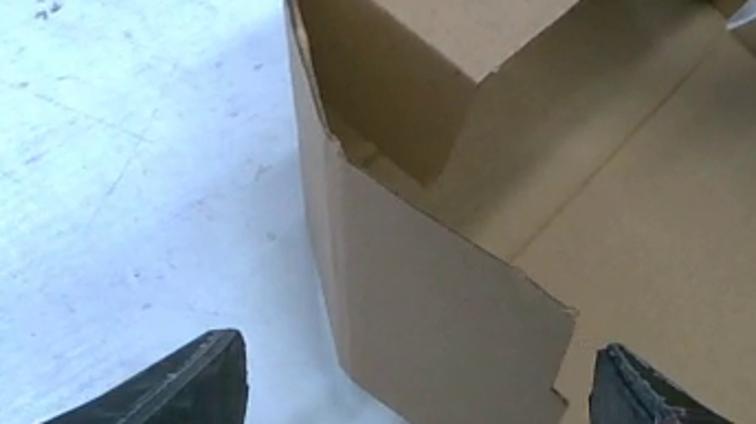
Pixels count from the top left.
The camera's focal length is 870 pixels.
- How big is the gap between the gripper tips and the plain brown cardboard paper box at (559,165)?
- 14 cm.
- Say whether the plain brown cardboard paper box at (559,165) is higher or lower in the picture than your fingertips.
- Higher.
